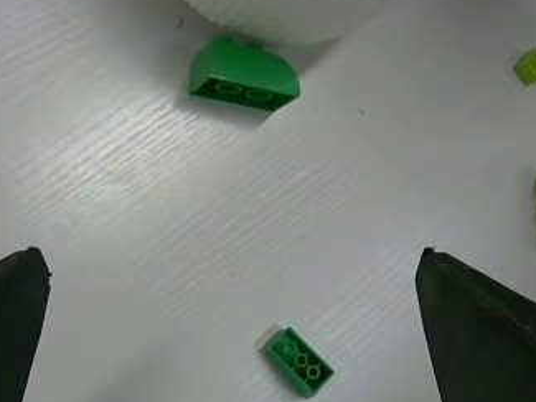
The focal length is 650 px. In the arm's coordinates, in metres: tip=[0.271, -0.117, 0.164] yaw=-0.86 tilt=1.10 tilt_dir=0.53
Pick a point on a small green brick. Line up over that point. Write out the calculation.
Small green brick: pixel (294, 358)
Where the gripper would land: (123, 292)
Gap right in the image ≈ 0.082 m
Gap up in the image ≈ -0.031 m
Image right, in the arm's axes = (cos(yaw), sin(yaw)) = (cos(-0.86), sin(-0.86)) = (0.652, -0.758)
Image up, in the arm's axes = (-sin(yaw), cos(yaw)) = (0.758, 0.652)
Move = gap right × image right + gap up × image up = 0.082 × (0.652, -0.758) + (-0.031) × (0.758, 0.652) = (0.030, -0.082) m
Goal = tip + move = (0.271, -0.117) + (0.030, -0.082) = (0.301, -0.199) m
Length of the move = √(0.030² + (-0.082)²) = 0.087 m
Lined up to begin with (within 0.02 m)? 0.087 ≥ 0.02, so no
